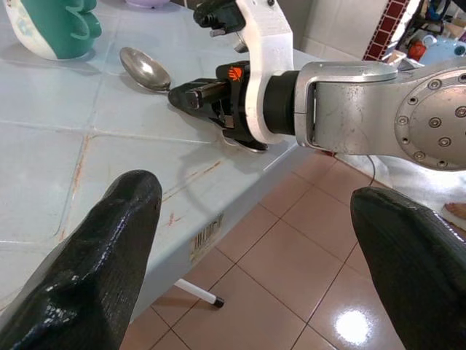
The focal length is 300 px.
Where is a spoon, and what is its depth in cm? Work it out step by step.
Location: (144, 67)
Endpoints: (136, 81), (152, 59)
Size in the image = √((152 - 136)² + (81 - 59)²) = 27 px
Physical size ≈ 3.0 cm
Depth = focal length · physical size / size in the image = 300 · 3.0 / 27 = 33.3 cm
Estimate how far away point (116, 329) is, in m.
0.067
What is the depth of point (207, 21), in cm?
19.6
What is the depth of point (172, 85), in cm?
32.3
